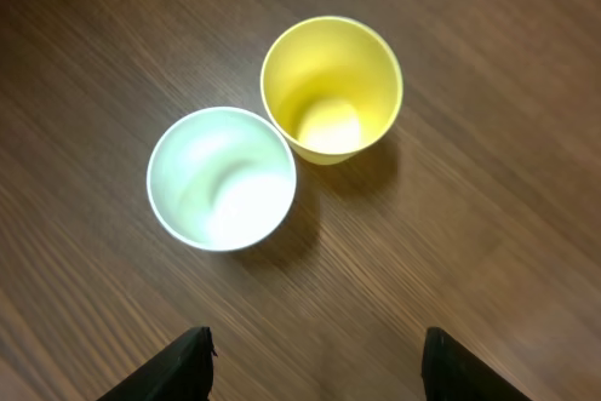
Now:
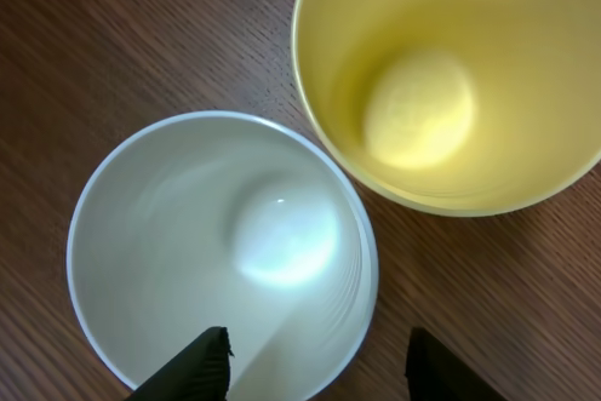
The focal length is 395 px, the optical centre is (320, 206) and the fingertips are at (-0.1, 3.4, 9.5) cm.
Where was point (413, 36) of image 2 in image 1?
[324, 89]
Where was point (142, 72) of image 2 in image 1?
[163, 97]
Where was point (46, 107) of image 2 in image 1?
[98, 115]
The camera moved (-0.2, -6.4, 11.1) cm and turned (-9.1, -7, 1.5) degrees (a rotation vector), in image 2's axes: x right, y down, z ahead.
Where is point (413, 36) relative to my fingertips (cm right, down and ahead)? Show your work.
In image 1: (324, 89)
Lens distortion: small
Corrected for the turn = (324, 89) rotated by (9.1, 7, -1.5) degrees = (370, 15)
Parallax in x = 370 − 413 = -43 px
Pixels from centre = 370 − 320 = 50 px
Depth = (focal length × move right − pixels from centre × move ahead) ÷ parallax = (395 × (-0.2) − 50 × 11.1) ÷ (-43) = (-79 − 555) ÷ (-43) = -634 ÷ (-43) = 14.7 cm
Right of the camera = (x − centre x) × depth ÷ focal length = (413 − 320) × 14.7 ÷ 395 = 3.5 cm
Down from the camera = (y − centre y) × depth ÷ focal length = (36 − 206) × 14.7 ÷ 395 = -6.3 cm
Offset = (right, down, depth) − fingertips = (3.5, -6.3, 14.7) − (-0.1, 3.4, 9.5) = (3.6, -9.7, 5.2) cm
Between the fingers? no
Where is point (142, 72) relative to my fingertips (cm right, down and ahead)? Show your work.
In image 1: (163, 97)
Lens distortion: small
Corrected for the turn = (163, 97) rotated by (9.1, 7, -1.5) degrees = (206, 36)
Parallax in x = 206 − 142 = 64 px
Pixels from centre = 206 − 320 = -114 px
Depth = (focal length × move right − pixels from centre × move ahead) ÷ parallax = (395 × (-0.2) − (-114) × 11.1) ÷ 64 = (-79 − (-1265.4)) ÷ 64 = 1186.4 ÷ 64 = 18.5 cm
Right of the camera = (x − centre x) × depth ÷ focal length = (142 − 320) × 18.5 ÷ 395 = -8.3 cm
Down from the camera = (y − centre y) × depth ÷ focal length = (72 − 206) × 18.5 ÷ 395 = -6.3 cm
Offset = (right, down, depth) − fingertips = (-8.3, -6.3, 18.5) − (-0.1, 3.4, 9.5) = (-8.2, -9.7, 9.0) cm
Between the fingers? no
